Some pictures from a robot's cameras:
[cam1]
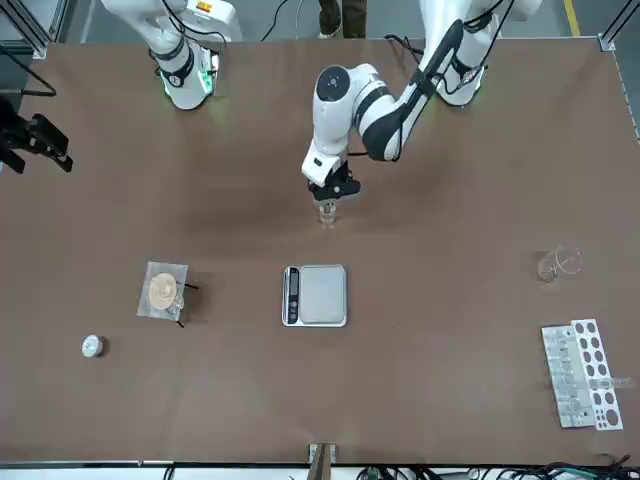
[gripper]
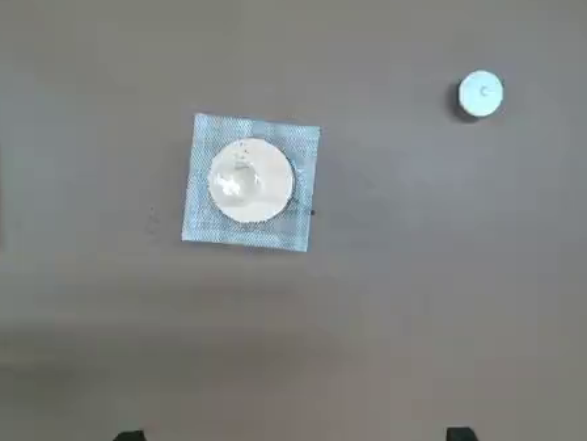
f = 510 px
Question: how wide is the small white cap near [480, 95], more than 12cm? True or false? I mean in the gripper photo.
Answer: false

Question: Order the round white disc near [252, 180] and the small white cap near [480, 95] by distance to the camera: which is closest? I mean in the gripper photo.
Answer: the round white disc

